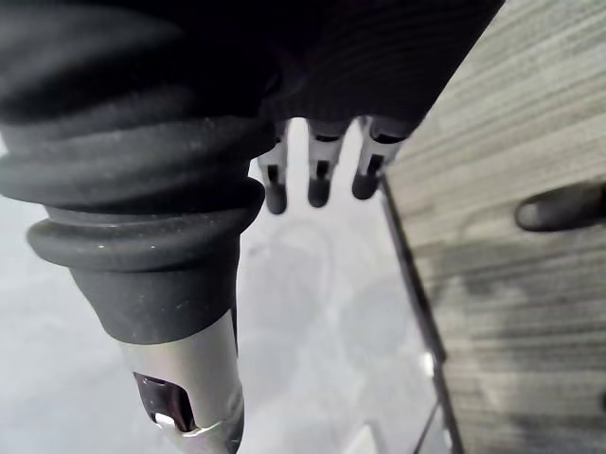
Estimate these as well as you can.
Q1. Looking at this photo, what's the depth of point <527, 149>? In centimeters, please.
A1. 48.8 cm

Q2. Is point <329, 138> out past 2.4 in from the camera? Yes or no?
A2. Yes

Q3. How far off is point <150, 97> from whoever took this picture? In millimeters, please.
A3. 43 mm

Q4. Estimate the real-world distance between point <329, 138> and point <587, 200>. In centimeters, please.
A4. 55.6 cm

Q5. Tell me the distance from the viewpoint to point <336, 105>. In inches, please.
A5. 2.9 in

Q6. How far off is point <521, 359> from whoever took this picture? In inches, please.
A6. 20.3 in

